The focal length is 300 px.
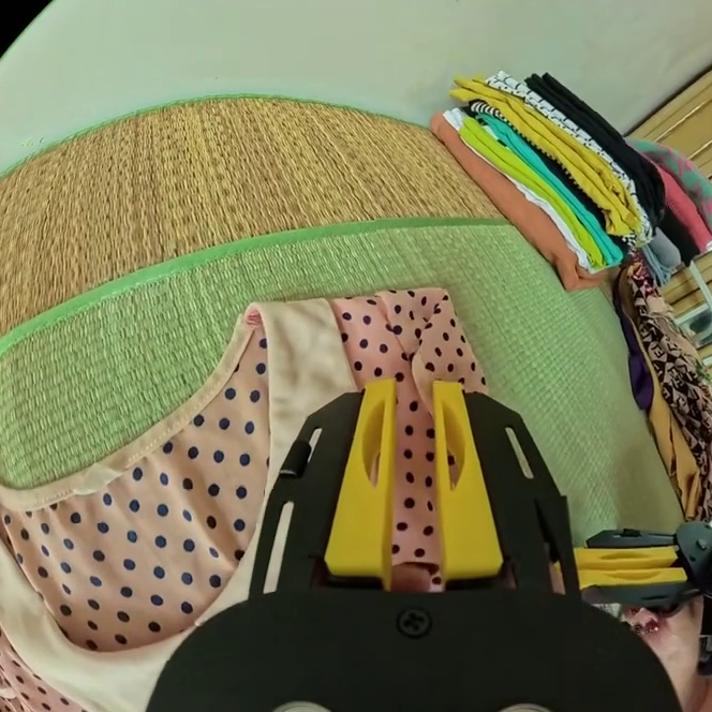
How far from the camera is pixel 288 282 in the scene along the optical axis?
334mm

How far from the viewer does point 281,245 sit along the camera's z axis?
35.2cm

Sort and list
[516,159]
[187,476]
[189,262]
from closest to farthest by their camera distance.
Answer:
[187,476], [189,262], [516,159]

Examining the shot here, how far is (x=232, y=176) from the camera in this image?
0.376m

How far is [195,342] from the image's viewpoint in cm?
27.0

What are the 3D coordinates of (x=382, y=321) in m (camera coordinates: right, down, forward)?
(0.027, -0.037, 0.318)

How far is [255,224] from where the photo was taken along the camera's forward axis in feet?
1.171

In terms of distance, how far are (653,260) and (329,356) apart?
1.514 m

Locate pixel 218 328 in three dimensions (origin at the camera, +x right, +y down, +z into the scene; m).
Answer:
(-0.134, -0.029, 0.282)

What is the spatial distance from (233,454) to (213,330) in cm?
11.8

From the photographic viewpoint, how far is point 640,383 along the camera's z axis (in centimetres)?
56.5

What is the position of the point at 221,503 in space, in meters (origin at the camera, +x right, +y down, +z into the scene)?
(-0.114, 0.114, 0.216)

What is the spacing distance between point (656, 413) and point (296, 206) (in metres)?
0.935

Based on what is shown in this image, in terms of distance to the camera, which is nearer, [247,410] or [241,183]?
[247,410]

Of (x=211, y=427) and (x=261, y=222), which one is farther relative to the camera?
(x=261, y=222)

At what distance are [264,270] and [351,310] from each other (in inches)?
4.26

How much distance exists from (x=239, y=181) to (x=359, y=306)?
0.262 m

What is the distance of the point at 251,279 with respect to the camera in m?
0.318

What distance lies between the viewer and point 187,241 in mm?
313

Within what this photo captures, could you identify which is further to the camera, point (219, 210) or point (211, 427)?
point (219, 210)

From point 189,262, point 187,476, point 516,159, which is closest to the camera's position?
point 187,476

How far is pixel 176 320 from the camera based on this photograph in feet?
0.894

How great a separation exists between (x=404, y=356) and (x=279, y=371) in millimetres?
133
